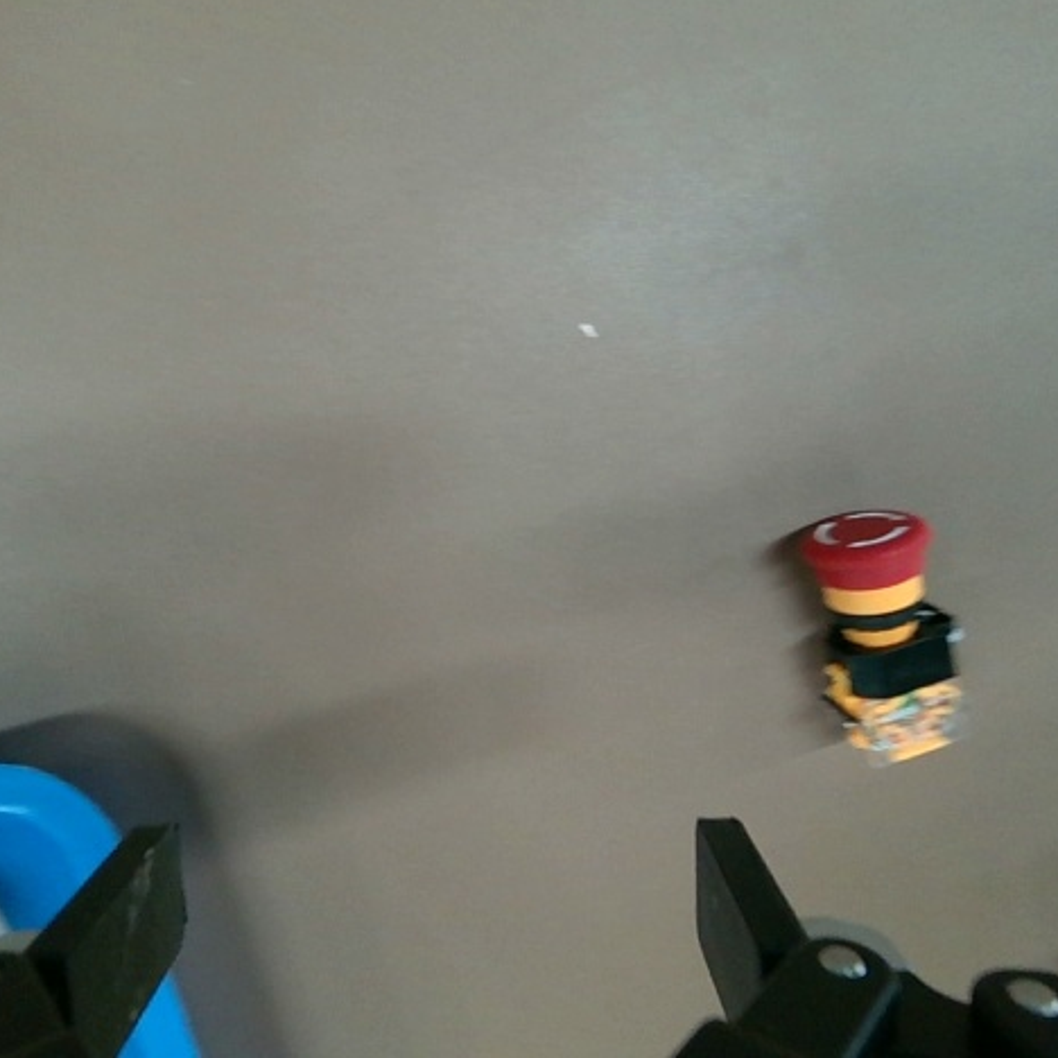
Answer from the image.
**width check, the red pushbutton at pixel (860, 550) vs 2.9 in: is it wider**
nope

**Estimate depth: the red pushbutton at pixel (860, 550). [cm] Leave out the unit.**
27.5

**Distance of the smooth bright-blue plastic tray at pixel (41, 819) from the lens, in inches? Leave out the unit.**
9.7

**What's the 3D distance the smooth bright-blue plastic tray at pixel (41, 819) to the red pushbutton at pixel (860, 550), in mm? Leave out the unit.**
257

